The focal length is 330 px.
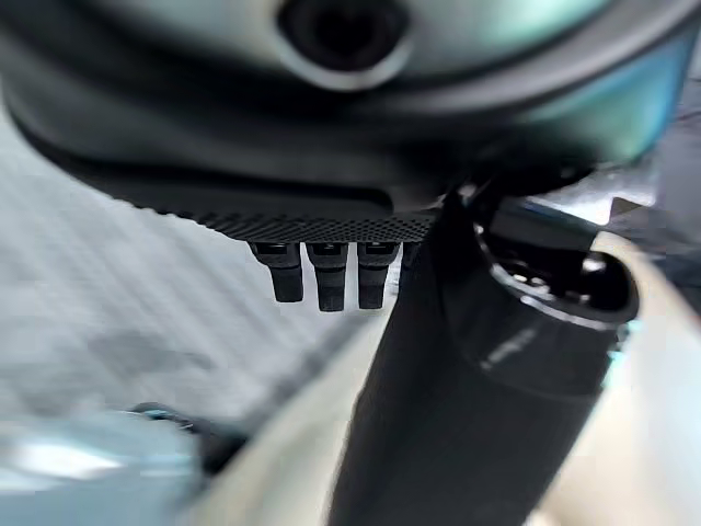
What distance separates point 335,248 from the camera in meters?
0.122

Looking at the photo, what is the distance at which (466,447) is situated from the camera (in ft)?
0.218

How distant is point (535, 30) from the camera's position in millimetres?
40

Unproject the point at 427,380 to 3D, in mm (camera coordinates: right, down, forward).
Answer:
(13, 21, 68)

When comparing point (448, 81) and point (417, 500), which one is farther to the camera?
point (417, 500)

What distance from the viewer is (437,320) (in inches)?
2.55

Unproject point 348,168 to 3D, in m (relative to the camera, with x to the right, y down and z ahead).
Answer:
(-0.003, -0.020, 0.060)

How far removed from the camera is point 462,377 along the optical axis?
61 mm

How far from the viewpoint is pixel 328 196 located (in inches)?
2.71

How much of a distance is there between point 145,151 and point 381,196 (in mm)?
43

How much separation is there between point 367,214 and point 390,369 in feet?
0.125

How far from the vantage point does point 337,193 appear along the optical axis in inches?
2.66

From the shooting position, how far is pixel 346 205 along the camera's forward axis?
72 millimetres

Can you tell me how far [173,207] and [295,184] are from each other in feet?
0.089

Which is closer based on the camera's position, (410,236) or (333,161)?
(333,161)

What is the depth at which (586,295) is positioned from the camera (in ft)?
0.195

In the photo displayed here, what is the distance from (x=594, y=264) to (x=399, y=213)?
3.8 cm

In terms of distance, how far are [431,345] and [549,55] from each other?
5.0 cm

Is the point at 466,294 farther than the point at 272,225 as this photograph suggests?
No

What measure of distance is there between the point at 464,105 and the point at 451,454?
0.065 meters

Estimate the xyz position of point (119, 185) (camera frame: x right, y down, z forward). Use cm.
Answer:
(-4.7, -1.7, 6.3)
